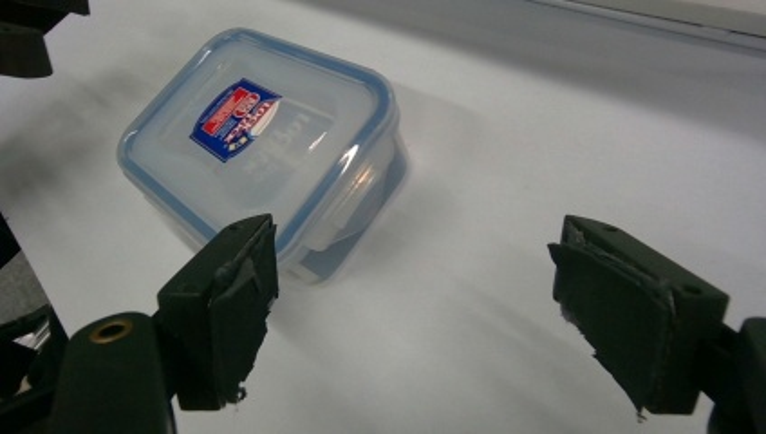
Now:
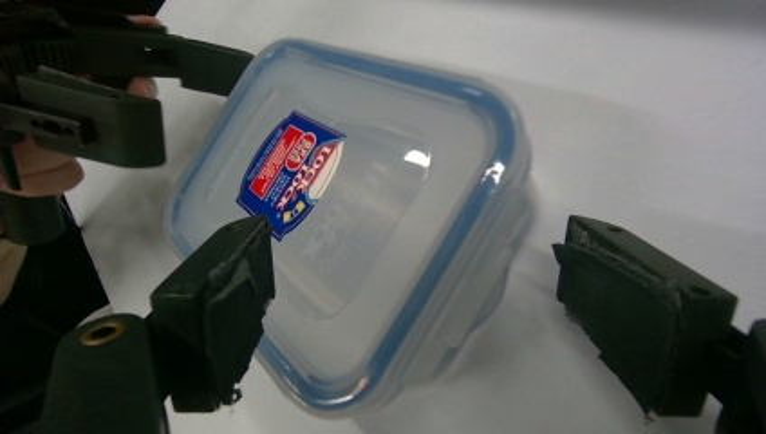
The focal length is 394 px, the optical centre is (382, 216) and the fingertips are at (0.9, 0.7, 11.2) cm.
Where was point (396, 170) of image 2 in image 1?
[315, 121]
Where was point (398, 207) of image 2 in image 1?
[313, 142]
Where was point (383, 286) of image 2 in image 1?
[298, 188]
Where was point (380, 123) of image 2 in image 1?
[306, 92]
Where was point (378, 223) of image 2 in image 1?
[299, 151]
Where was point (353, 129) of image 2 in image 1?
[287, 93]
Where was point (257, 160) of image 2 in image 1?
[210, 109]
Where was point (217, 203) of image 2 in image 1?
[171, 138]
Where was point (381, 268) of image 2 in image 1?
[298, 177]
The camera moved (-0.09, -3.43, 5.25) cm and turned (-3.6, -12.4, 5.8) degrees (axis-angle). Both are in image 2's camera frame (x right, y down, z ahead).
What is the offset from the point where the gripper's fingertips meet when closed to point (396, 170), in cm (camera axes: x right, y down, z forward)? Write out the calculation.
Same point in image 1: (315, 121)
Lens distortion: small
With the camera's turn undone = (315, 121) rotated by (3.6, 12.4, -5.8) degrees = (390, 99)
Shift in y = 99 − 170 = -71 px
Pixels from centre = 99 − 216 = -117 px
Depth = (focal length × move down − pixels from centre × move ahead) ÷ shift = (394 × (-3.43) − (-117) × 5.25) ÷ (-71) = (-1351.42 − (-614.25)) ÷ (-71) = -737.17 ÷ (-71) = 10.4 cm
Right of the camera = (x − centre x) × depth ÷ focal length = (396 − 382) × 10.4 ÷ 394 = 0.4 cm
Down from the camera = (y − centre y) × depth ÷ focal length = (170 − 216) × 10.4 ÷ 394 = -1.2 cm
From the fingertips = (right, down, depth) − fingertips = (0.4, -1.2, 10.4) − (0.9, 0.7, 11.2) = (-0.5, -1.9, -0.8) cm
Between the fingers? no
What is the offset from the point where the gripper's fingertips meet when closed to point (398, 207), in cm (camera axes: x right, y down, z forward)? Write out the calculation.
Same point in image 1: (313, 142)
Lens distortion: small
With the camera's turn undone = (313, 142) rotated by (3.6, 12.4, -5.8) degrees = (390, 120)
Shift in y = 120 − 207 = -87 px
Pixels from centre = 120 − 216 = -96 px
Depth = (focal length × move down − pixels from centre × move ahead) ÷ shift = (394 × (-3.43) − (-96) × 5.25) ÷ (-87) = (-1351.42 − (-504)) ÷ (-87) = -847.42 ÷ (-87) = 9.7 cm
Right of the camera = (x − centre x) × depth ÷ focal length = (398 − 382) × 9.7 ÷ 394 = 0.4 cm
Down from the camera = (y − centre y) × depth ÷ focal length = (207 − 216) × 9.7 ÷ 394 = -0.2 cm
From the fingertips = (right, down, depth) − fingertips = (0.4, -0.2, 9.7) − (0.9, 0.7, 11.2) = (-0.5, -0.9, -1.5) cm
Between the fingers? maybe
